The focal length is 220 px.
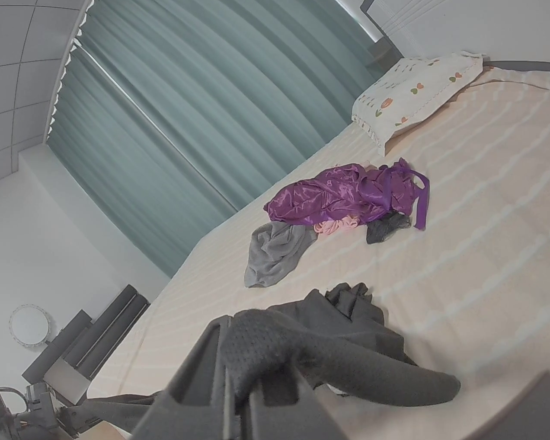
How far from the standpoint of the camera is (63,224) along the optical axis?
2.031m

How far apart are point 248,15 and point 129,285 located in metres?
3.067

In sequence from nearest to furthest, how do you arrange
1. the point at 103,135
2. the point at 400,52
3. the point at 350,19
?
the point at 400,52
the point at 350,19
the point at 103,135

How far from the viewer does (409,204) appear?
418 mm

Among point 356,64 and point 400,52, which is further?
point 356,64

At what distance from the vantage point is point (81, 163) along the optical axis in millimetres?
2096

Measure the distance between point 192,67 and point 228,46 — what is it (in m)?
0.334

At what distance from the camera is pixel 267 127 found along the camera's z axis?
1608 millimetres

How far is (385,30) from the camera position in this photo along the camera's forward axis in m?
0.870

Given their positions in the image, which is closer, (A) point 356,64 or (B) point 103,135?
(A) point 356,64

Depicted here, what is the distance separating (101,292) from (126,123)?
2045 mm

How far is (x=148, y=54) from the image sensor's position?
4.501 ft

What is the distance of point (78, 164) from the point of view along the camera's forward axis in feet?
6.920

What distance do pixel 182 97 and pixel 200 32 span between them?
1.749 ft

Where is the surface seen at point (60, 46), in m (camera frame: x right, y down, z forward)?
(-2.097, -1.777, 1.195)

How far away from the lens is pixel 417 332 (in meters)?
0.249

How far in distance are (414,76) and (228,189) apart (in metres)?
1.615

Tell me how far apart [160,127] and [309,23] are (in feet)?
4.810

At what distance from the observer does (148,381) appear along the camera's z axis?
543 millimetres

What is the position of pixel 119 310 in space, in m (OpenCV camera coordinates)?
(-1.774, 1.109, 2.140)

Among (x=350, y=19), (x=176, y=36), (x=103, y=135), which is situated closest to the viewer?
(x=350, y=19)

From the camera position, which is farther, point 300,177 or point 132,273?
point 132,273

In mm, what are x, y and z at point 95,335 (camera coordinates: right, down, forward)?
(-1856, 1306, 1775)
